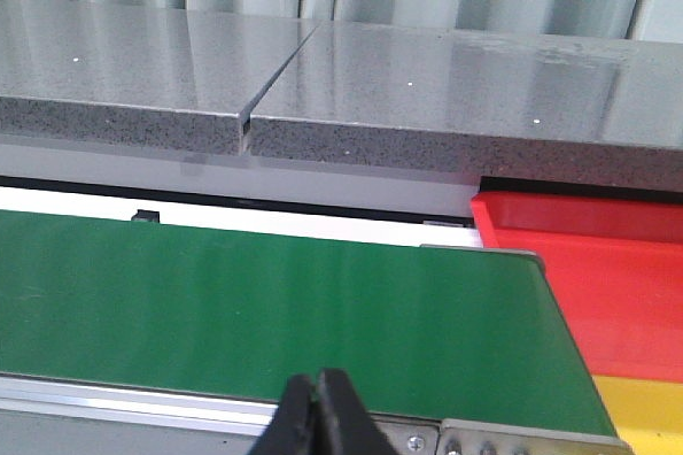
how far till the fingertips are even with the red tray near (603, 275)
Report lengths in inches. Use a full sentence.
The forward offset of the red tray near (603, 275) from the gripper's fingertips along the gripper's pointing direction is 13.7 inches.
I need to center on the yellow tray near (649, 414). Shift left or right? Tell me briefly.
The yellow tray near (649, 414) lies to the gripper's right.
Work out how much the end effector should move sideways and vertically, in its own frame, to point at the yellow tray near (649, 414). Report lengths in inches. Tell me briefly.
You'd move 7.4 inches right and 4.9 inches down.
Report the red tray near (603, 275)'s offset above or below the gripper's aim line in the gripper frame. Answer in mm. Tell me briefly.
You'd move 107 millimeters down.
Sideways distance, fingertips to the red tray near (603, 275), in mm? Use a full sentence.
Measured left/right from the fingertips, the red tray near (603, 275) sits 239 millimeters right.
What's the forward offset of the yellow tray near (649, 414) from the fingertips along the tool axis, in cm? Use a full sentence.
Counting only the direction the gripper points, the yellow tray near (649, 414) is ahead of the jaw tips by 17.9 centimeters.
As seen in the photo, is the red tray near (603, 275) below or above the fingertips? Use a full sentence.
The red tray near (603, 275) appears above the fingertips in the photo.
